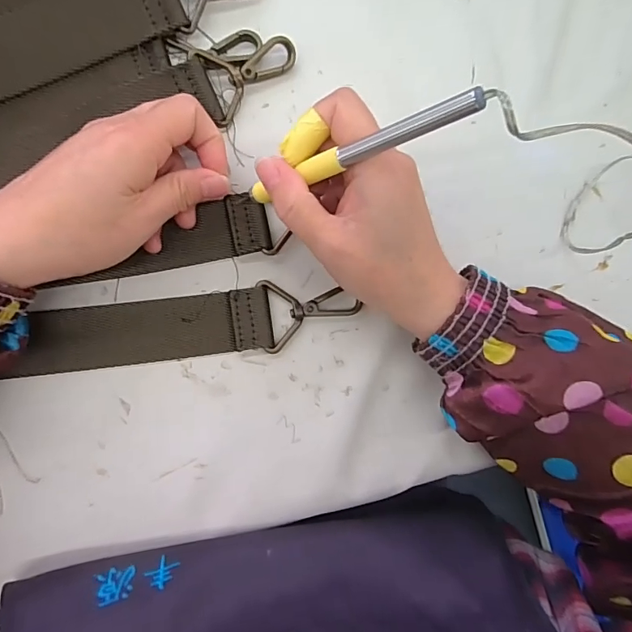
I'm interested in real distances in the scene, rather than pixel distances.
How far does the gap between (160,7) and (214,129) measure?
0.09 meters

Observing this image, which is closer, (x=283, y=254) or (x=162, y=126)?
(x=162, y=126)

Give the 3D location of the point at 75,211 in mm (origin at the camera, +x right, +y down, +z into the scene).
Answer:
(-105, -46, 197)

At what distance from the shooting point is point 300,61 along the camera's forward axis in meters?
0.28

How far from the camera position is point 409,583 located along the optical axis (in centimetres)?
23.4

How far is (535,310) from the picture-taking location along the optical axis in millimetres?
236

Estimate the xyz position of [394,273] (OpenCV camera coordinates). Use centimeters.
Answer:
(3.8, -2.1, 21.8)

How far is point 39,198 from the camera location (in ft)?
0.64

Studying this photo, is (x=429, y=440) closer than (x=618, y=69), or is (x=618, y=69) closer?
(x=429, y=440)

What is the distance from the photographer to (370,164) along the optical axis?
20.6 centimetres

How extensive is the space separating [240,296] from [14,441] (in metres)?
0.14

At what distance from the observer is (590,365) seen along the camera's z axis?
218mm

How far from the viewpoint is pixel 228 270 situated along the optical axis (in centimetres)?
26.8

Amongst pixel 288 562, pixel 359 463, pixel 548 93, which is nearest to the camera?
pixel 288 562

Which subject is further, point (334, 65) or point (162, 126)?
point (334, 65)

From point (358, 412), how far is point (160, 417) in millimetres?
115

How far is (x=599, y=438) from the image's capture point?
0.766 ft

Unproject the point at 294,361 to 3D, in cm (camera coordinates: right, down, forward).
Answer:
(-1.3, 2.8, 27.1)

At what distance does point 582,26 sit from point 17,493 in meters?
0.46

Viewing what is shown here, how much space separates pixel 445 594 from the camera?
0.23 metres

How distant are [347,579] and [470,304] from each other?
15.5 centimetres

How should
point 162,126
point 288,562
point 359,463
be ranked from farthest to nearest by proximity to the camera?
point 359,463 → point 288,562 → point 162,126

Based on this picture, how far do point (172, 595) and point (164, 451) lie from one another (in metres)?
0.07
